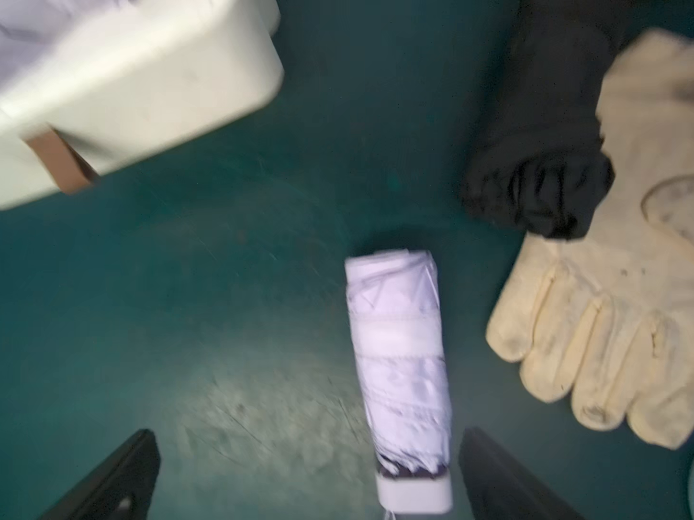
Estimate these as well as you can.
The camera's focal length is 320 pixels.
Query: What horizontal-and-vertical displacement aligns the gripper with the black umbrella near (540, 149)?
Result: Right 0.147 meters, up 0.062 meters.
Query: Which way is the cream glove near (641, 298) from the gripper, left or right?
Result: Right.
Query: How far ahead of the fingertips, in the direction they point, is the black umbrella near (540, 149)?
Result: 0.158 meters.
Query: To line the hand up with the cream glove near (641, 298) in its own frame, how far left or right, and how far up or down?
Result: Right 0.232 meters, down 0.028 meters.
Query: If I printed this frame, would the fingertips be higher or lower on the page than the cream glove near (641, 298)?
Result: Lower.
